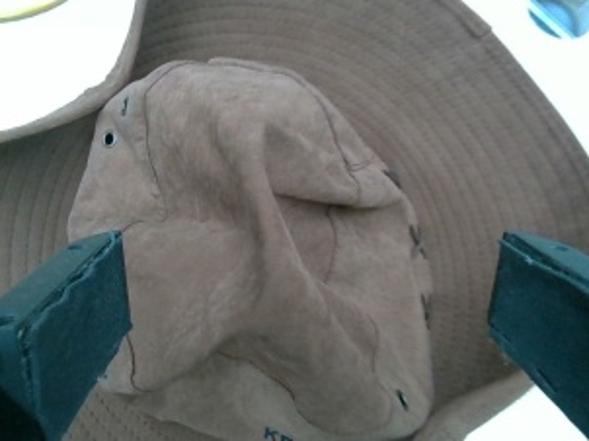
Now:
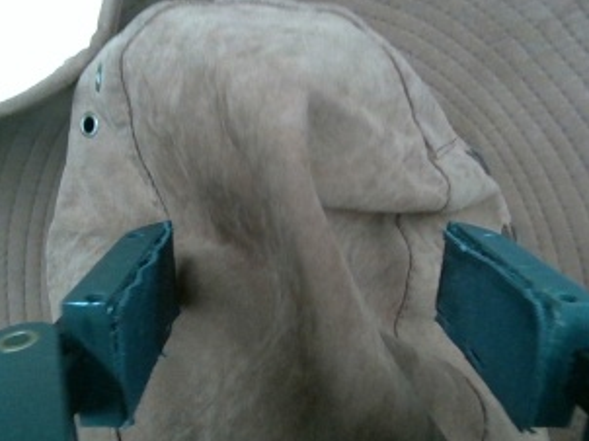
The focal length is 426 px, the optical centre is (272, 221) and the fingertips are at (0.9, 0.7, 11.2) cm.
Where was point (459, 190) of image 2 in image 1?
[367, 192]
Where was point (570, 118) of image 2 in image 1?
[458, 150]
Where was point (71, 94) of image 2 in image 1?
[95, 116]
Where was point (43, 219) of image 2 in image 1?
[58, 211]
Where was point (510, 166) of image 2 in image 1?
[418, 184]
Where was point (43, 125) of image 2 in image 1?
[63, 138]
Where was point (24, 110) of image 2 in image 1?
[56, 126]
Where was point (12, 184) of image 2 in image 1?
[35, 183]
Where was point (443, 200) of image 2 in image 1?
[355, 197]
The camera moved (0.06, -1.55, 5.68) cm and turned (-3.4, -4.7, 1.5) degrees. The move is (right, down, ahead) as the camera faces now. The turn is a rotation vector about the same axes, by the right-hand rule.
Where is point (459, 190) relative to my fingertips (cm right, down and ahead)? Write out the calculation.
Same point in image 1: (367, 192)
Lens distortion: small
Without the rotation = (367, 192) rotated by (3.4, 4.7, -1.5) degrees = (404, 163)
Parallax in x = 404 - 459 = -55 px
Pixels from centre = 404 - 272 = 132 px
Depth = (focal length × move right - pixels from centre × move ahead) / parallax = (426 × 0.06 - 132 × 5.68) / (-55) = (25.56 - 749.76) / (-55) = -724.2 / (-55) = 13.2 cm
Right of the camera = (x - centre x) × depth / focal length = (459 - 272) × 13.2 / 426 = 5.8 cm
Down from the camera = (y - centre y) × depth / focal length = (190 - 221) × 13.2 / 426 = -1.0 cm
Offset = (right, down, depth) - fingertips = (5.8, -1.0, 13.2) - (0.9, 0.7, 11.2) = (4.9, -1.7, 2.0) cm
Between the fingers? no
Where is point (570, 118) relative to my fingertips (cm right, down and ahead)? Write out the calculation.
Same point in image 1: (458, 150)
Lens distortion: small
Without the rotation = (458, 150) rotated by (3.4, 4.7, -1.5) degrees = (502, 115)
Parallax in x = 502 - 570 = -68 px
Pixels from centre = 502 - 272 = 230 px
Depth = (focal length × move right - pixels from centre × move ahead) / parallax = (426 × 0.06 - 230 × 5.68) / (-68) = (25.56 - 1306.4) / (-68) = -1280.84 / (-68) = 18.8 cm
Right of the camera ≈ 13.3 cm
Down from the camera ≈ -4.6 cm
Offset = (right, down, depth) - fingertips = (13.3, -4.6, 18.8) - (0.9, 0.7, 11.2) = (12.4, -5.3, 7.6) cm
Between the fingers? no
